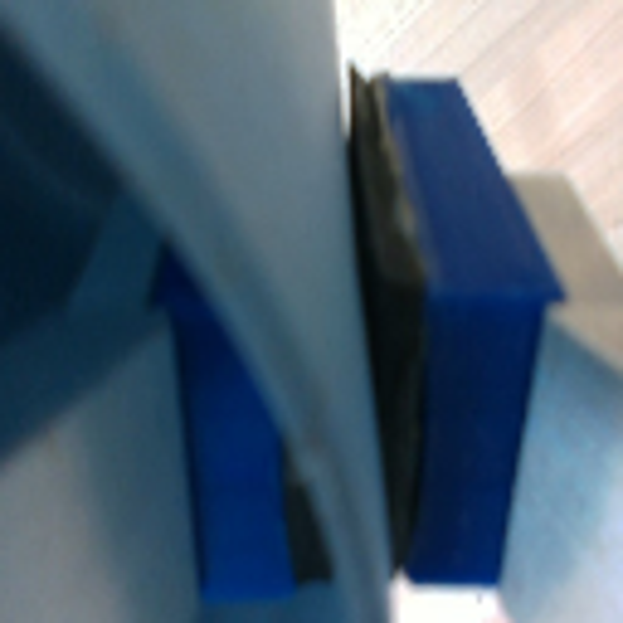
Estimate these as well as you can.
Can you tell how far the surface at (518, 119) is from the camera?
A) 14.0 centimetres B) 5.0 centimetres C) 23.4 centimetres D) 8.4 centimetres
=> C
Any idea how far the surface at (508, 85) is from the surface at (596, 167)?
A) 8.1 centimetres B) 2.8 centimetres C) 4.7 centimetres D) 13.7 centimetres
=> C
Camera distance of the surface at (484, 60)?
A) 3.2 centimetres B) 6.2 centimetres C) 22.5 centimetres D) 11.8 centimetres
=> C
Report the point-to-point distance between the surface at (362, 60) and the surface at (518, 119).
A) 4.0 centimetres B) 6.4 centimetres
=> B
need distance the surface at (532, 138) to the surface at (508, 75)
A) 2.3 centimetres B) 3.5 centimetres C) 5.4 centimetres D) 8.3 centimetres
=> A
